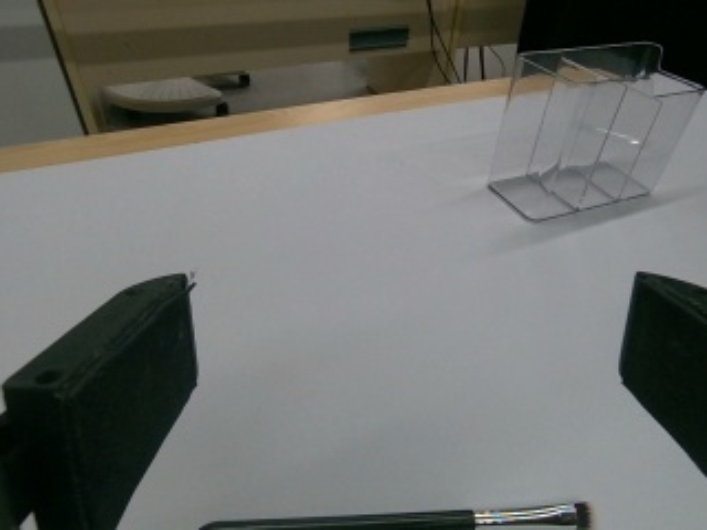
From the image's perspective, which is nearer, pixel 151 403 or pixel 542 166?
pixel 151 403

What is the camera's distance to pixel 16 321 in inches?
9.85

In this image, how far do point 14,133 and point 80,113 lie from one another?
6.44 inches

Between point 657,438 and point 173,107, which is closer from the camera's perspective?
point 657,438

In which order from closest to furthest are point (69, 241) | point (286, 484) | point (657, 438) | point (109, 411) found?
point (109, 411) → point (286, 484) → point (657, 438) → point (69, 241)

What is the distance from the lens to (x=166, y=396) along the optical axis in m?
0.080

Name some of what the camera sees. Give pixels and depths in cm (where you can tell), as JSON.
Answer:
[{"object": "brush", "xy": [418, 517]}, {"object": "organizer", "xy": [591, 133], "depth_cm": 30.3}]

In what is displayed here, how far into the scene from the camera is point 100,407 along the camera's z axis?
0.063 metres

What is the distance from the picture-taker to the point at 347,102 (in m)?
0.546

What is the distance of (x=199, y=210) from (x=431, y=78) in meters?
1.555

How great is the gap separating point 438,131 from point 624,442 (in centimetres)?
32.3

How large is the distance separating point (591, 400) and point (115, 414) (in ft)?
0.730

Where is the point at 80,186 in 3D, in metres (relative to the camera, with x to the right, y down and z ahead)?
(-0.203, -0.058, 0.355)

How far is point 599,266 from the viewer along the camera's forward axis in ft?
1.006

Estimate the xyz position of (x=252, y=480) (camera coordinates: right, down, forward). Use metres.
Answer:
(-0.040, 0.086, 0.192)

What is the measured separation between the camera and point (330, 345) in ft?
0.812

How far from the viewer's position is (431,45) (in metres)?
1.579

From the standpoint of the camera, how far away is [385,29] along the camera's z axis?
1489mm
